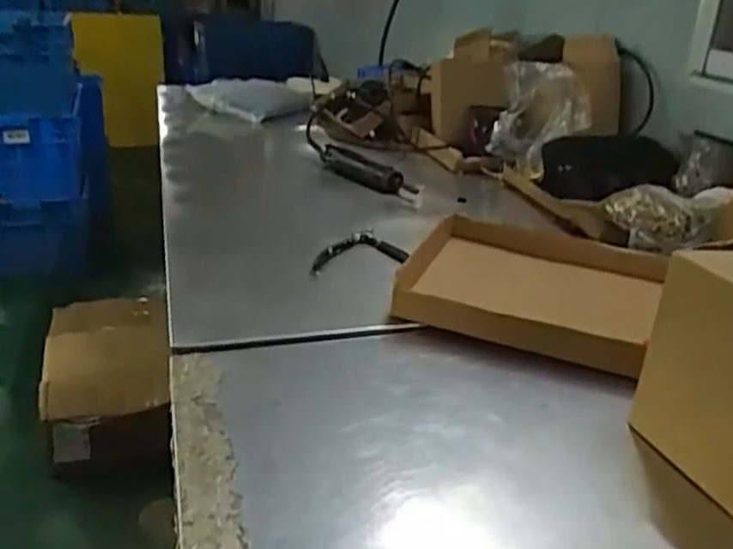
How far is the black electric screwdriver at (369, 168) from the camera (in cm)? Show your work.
Edges: (322, 154), (418, 192)
Physical span across the view ≈ 17.2 cm
Apparent span = √((418 − 322)² + (192 − 154)²) = 103 px
Focal length ≈ 680 px
Distance from the camera = focal length × physical span / apparent span = 680 × 17.2 / 103 = 113.6 cm
